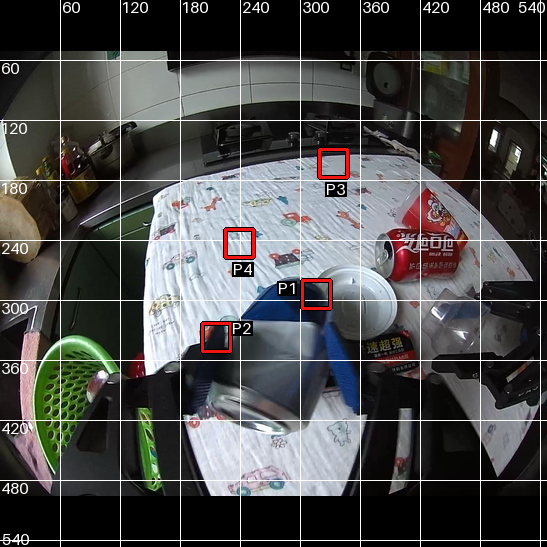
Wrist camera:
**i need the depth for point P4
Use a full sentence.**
Point P4 has a depth from the camera of 30 cm.

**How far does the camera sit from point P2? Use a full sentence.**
By my estimate, point P2 is 10 cm from the camera.

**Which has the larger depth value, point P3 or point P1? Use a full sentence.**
Between point P3 and point P1, the more distant from the lens is point P3.

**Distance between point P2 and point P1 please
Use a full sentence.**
The real-world distance between point P2 and point P1 is approximately 8 cm.

